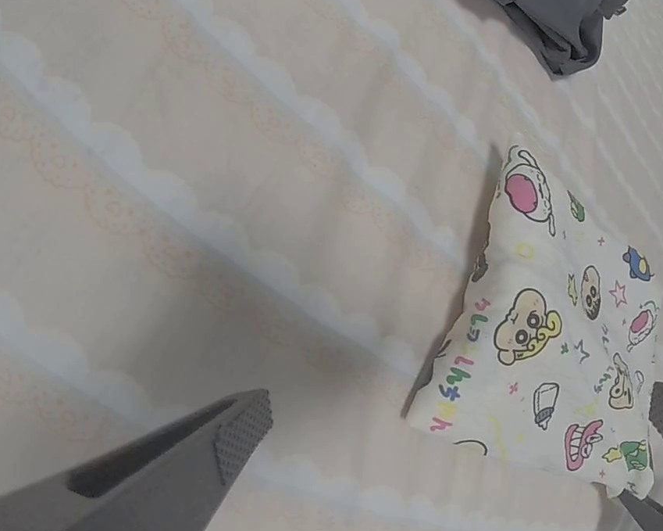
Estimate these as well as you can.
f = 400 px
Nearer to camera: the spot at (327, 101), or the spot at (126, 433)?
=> the spot at (126, 433)
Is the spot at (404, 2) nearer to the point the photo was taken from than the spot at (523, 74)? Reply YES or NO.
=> YES
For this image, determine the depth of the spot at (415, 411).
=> about 0.212 m
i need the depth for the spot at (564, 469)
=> about 0.250 m
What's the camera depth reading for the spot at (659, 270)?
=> about 0.428 m
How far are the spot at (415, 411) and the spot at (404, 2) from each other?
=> about 0.257 m
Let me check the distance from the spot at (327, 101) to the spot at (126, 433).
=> about 0.180 m
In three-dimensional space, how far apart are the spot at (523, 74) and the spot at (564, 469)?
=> about 0.325 m
